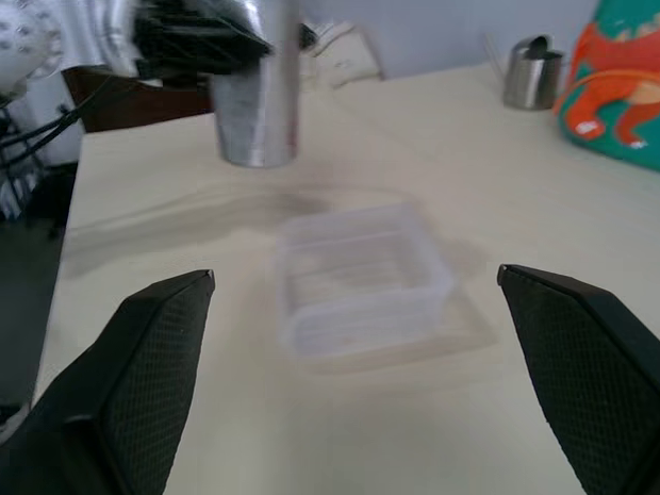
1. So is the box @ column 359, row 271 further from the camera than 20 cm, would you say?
yes
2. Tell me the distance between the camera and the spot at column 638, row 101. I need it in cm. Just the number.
49.0
